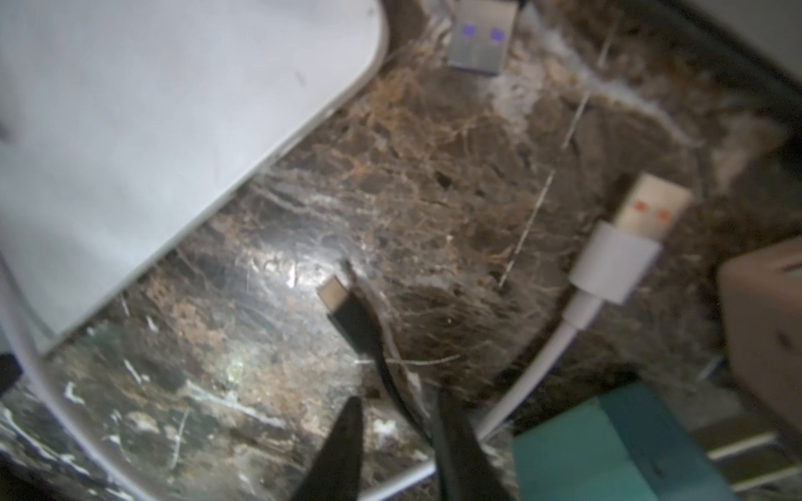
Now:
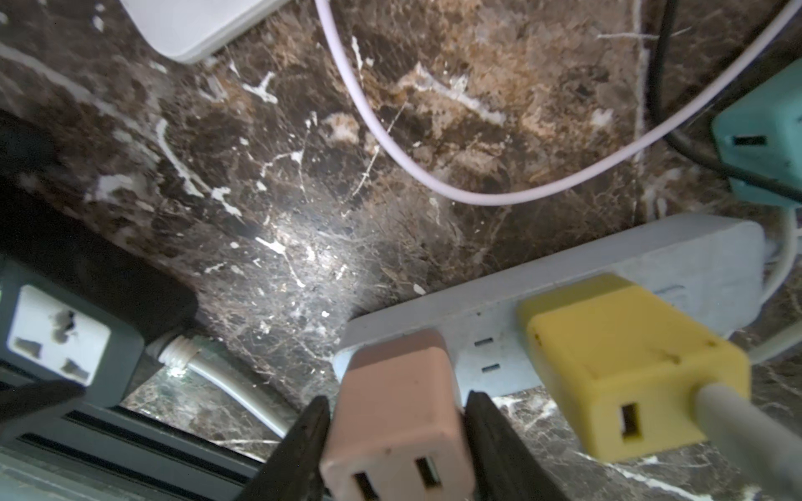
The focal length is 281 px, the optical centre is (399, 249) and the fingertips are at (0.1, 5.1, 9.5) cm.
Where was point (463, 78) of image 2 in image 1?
[232, 392]
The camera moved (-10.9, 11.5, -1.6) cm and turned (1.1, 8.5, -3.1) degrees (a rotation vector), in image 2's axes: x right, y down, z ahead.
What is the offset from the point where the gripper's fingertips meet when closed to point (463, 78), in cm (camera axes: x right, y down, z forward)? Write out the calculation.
Same point in image 1: (232, 392)
Lens distortion: small
With the camera's turn undone = (232, 392) rotated by (-1.1, -8.5, 3.1) degrees = (158, 404)
Shift in y = 404 − 78 = 326 px
Pixels from centre = 404 − 249 = 155 px
Depth = (focal length × move down − pixels from centre × move ahead) / shift = (281 × 11.5 − 155 × (-1.6)) / 326 = (3231.5 − (-248)) / 326 = 3479.5 / 326 = 10.7 cm
Right of the camera ≈ 2.4 cm
Down from the camera ≈ -6.0 cm
Offset = (right, down, depth) − fingertips = (2.4, -6.0, 10.7) − (0.1, 5.1, 9.5) = (2.3, -11.1, 1.2) cm
If I closed now, would that point be between the fingertips? no
